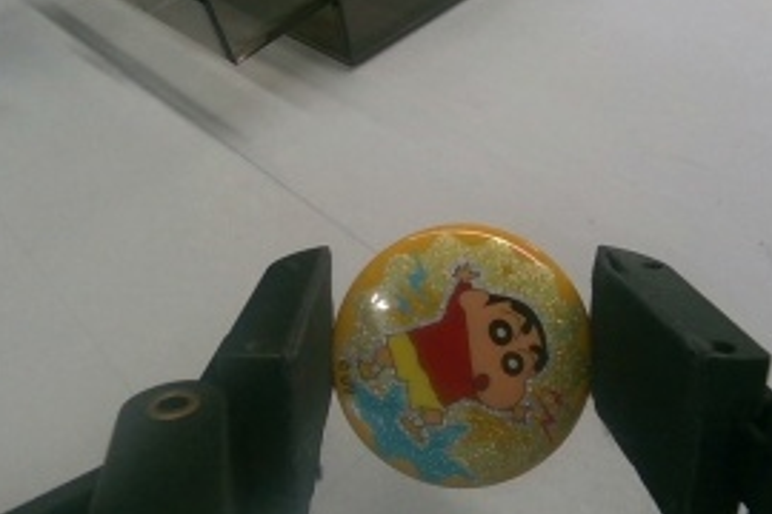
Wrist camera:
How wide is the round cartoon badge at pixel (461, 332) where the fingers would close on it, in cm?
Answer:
3.7 centimeters
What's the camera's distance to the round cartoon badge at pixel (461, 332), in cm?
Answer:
8.8 centimeters
